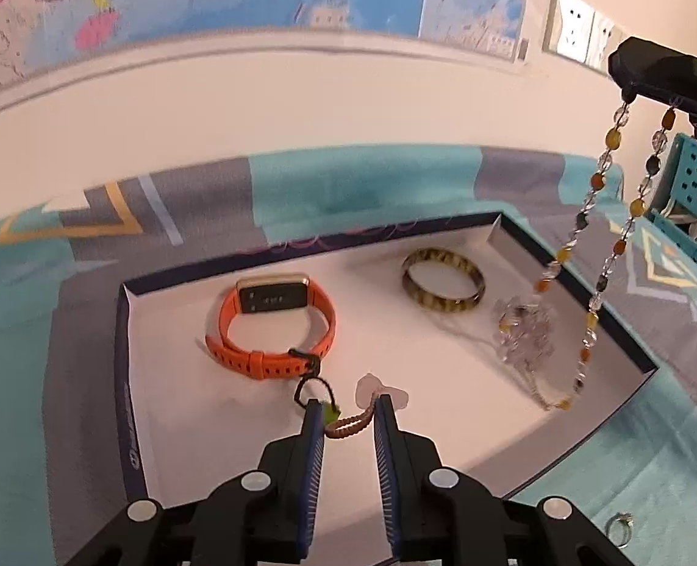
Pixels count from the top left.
(1) How far from the camera would you say the spot at pixel (104, 175) is? (in millimeters) No need to be exact.
Solution: The spot at pixel (104, 175) sits about 260 millimeters away.
(2) camera to the spot at pixel (483, 393) distance pls
(in millimeters) No need to be exact.
Solution: Somewhere near 197 millimeters.
(3) Tell me how far into the scene the spot at pixel (313, 188) sits, measured from the camera. (in millimeters) No need to be exact.
Solution: Estimated at 332 millimeters.
(4) How far does the spot at pixel (363, 44) lie from the point of view of this shot? (in millimeters) No need to be exact.
Solution: 284 millimeters from the camera.
(5) Estimate depth: the spot at pixel (109, 153). (in millimeters) No need to be exact.
Solution: The spot at pixel (109, 153) sits about 252 millimeters away.
(6) hey which is further back, the spot at pixel (288, 382) or the spot at pixel (475, 237)
Solution: I'd go with the spot at pixel (475, 237).
(7) Determine the distance from the spot at pixel (109, 153) to the spot at pixel (363, 44). (in millimeters) No need to be exact.
Solution: 235 millimeters or so.
